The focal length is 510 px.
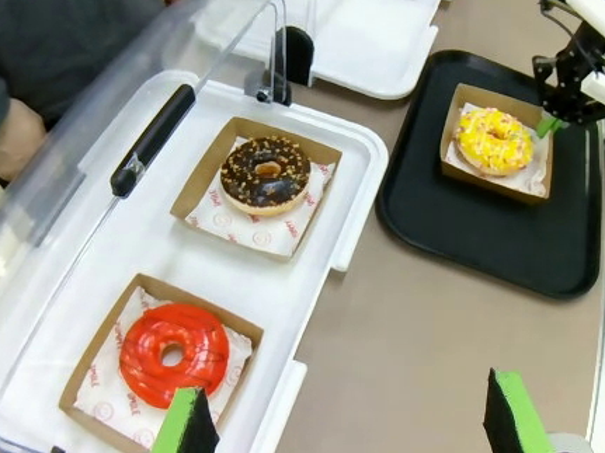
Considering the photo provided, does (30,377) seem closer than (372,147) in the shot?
Yes

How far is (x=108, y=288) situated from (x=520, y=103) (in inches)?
21.17

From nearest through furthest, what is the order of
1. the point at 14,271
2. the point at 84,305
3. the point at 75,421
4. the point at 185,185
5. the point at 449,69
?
the point at 14,271 → the point at 75,421 → the point at 84,305 → the point at 185,185 → the point at 449,69

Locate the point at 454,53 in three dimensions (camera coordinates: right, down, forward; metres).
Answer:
(0.216, -0.249, 0.681)

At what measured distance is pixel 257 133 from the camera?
1.829 ft

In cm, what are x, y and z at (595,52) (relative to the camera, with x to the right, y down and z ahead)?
(28.8, -17.4, 42.5)

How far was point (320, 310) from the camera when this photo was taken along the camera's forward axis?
474 mm

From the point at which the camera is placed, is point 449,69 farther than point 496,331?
Yes

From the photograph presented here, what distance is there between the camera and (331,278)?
1.614ft

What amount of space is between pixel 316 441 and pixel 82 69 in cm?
52.4

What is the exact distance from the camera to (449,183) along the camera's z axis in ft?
1.858

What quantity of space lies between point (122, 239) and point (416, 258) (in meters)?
0.300

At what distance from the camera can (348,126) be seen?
569 millimetres

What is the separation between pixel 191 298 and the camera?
0.445 m

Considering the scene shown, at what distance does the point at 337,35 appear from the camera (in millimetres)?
692

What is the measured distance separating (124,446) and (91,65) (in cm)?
47.3

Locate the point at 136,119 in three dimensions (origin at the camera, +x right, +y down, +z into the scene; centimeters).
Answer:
(-11.6, -7.4, 33.8)

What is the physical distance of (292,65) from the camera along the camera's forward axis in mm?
612

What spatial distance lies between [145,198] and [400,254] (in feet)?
0.899

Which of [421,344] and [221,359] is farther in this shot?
[421,344]

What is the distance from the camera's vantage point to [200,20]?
0.410 m

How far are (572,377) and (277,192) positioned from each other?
353 mm

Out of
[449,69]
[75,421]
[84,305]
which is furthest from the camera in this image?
[449,69]
